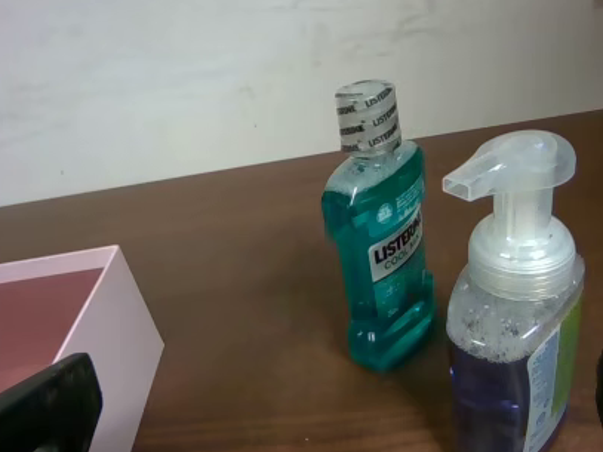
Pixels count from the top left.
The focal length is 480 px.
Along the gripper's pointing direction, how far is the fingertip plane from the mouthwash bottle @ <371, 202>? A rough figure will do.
Estimated 16 cm.
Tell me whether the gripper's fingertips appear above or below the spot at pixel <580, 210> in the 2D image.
The gripper's fingertips appear below the spot at pixel <580, 210> in the 2D image.
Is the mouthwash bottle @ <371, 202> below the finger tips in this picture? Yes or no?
No.
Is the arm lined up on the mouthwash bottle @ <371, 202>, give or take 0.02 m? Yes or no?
no
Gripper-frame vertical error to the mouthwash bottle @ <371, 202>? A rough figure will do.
Move the gripper 3 cm down.
